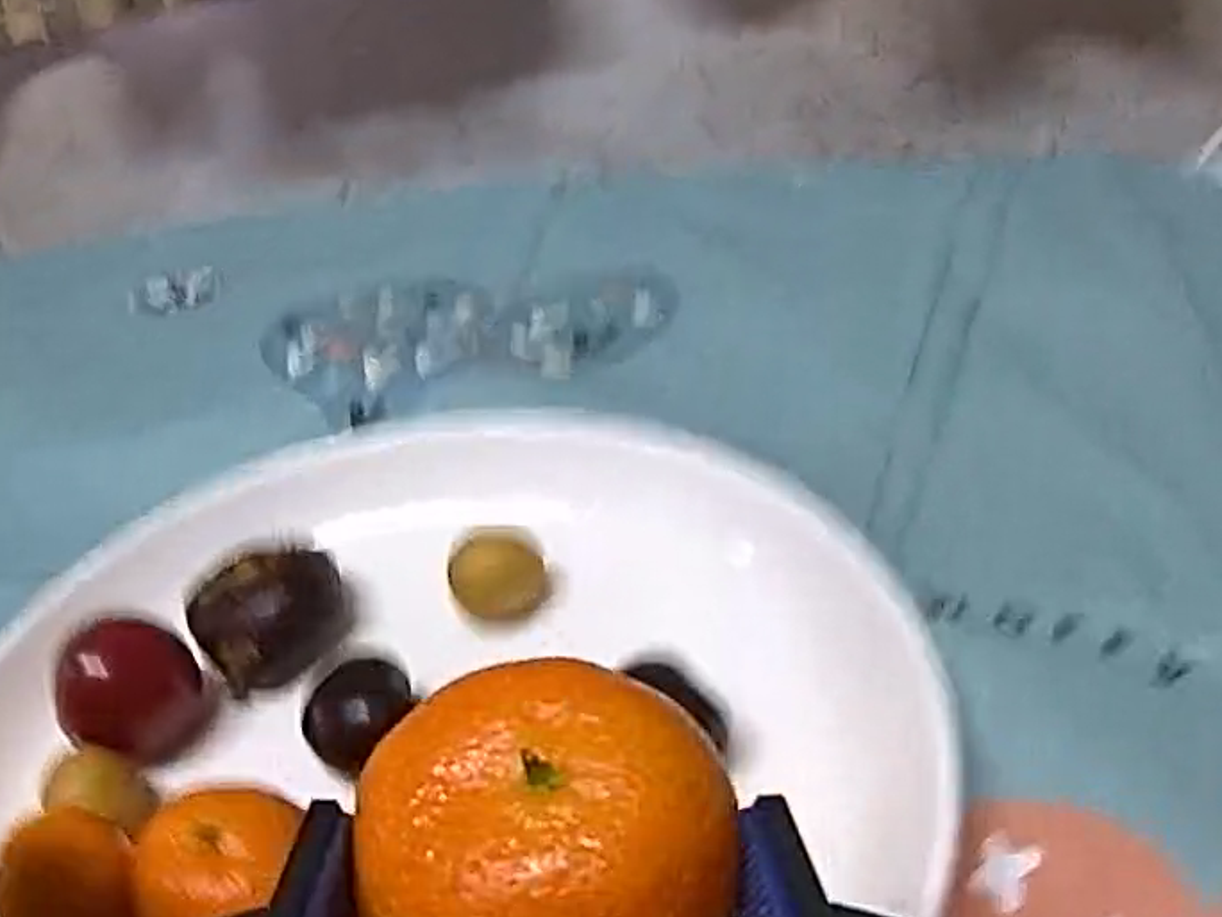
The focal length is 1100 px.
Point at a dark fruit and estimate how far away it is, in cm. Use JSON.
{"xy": [356, 703], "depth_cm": 25.6}
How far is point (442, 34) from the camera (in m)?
0.940
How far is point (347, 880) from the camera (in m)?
0.110
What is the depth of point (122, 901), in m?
0.217
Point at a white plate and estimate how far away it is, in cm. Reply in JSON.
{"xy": [683, 549], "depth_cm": 29.3}
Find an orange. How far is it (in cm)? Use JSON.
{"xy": [545, 848], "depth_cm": 10.3}
